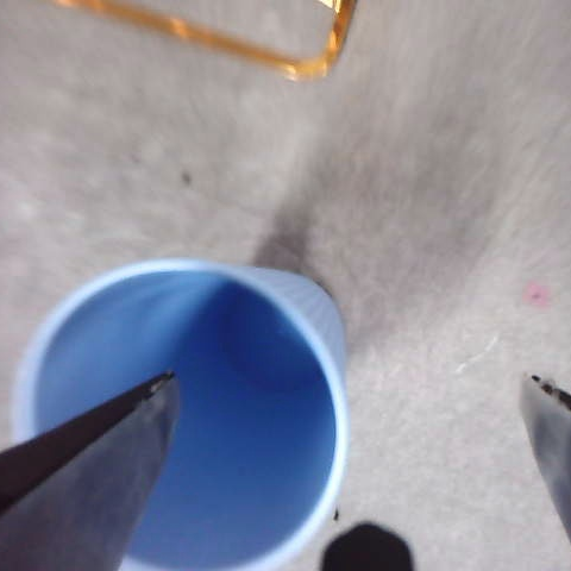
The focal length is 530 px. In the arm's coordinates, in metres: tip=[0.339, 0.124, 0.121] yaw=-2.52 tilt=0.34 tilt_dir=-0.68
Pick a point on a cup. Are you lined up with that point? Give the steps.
Cup: at (249, 338)
Going straight down, the gripper lands at: (379, 334)
Gap right in the picture ≈ -0.057 m
Gap up in the picture ≈ -0.002 m
Picture right, in the arm's axes = (cos(yaw), sin(yaw)) = (cos(-2.52), sin(-2.52)) = (-0.813, -0.582)
Picture up, in the arm's axes = (-sin(yaw), cos(yaw)) = (0.582, -0.813)
Move = gap right × picture right + gap up × picture up = -0.057 × (-0.813, -0.582) + (-0.002) × (0.582, -0.813) = (0.045, 0.035) m
Target = tip + move = (0.339, 0.124) + (0.045, 0.035) = (0.384, 0.159) m
Length of the move = √(0.045² + 0.035²) = 0.057 m
Lined up (within 0.02 m)? 0.057 ≥ 0.02, so no
